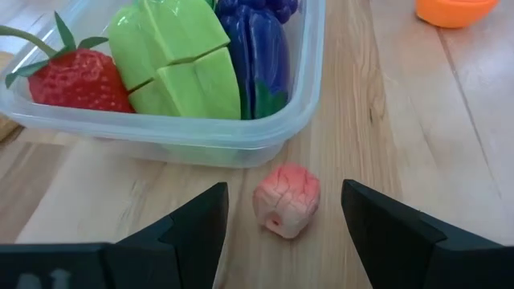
1. Which direction, right or left, gets the tupperware over to the strawberry at <76, 80>?
[a] left
[b] right
[a] left
2. Image-space vertical direction needed to move the strawberry at <76, 80> onto the tupperware: up or down?
[a] up
[b] down
[b] down
